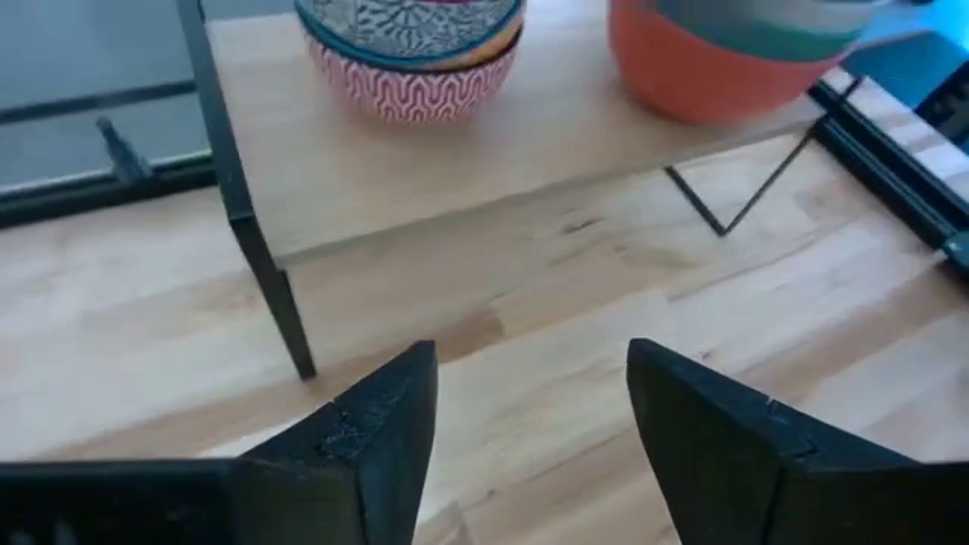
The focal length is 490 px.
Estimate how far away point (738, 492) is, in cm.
6.8
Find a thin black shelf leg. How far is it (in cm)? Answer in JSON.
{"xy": [270, 277], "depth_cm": 23.9}
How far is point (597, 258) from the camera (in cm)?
44.8
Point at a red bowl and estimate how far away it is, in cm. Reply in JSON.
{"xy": [707, 84], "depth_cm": 29.1}
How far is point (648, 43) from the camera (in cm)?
28.8
